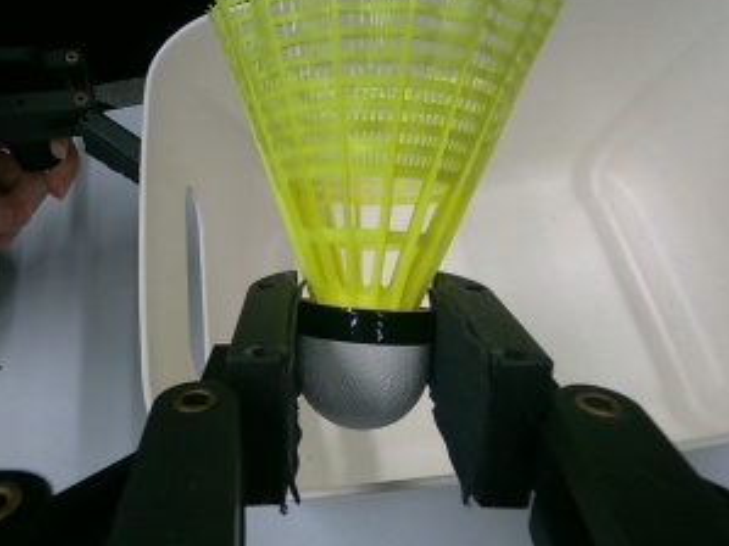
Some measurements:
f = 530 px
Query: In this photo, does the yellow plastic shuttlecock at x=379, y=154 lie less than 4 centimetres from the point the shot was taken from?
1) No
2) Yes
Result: 1)
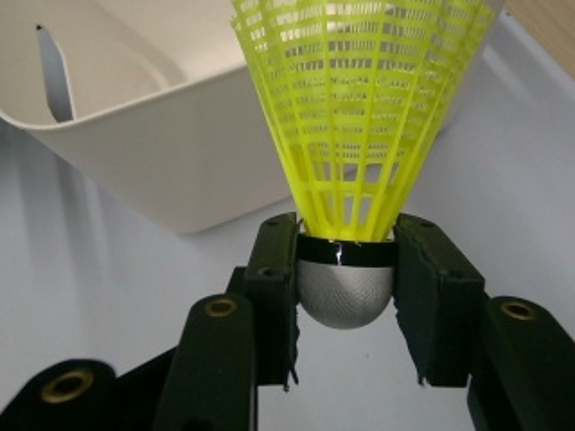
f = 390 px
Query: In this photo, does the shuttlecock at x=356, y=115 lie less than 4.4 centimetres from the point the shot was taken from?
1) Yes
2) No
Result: 2)
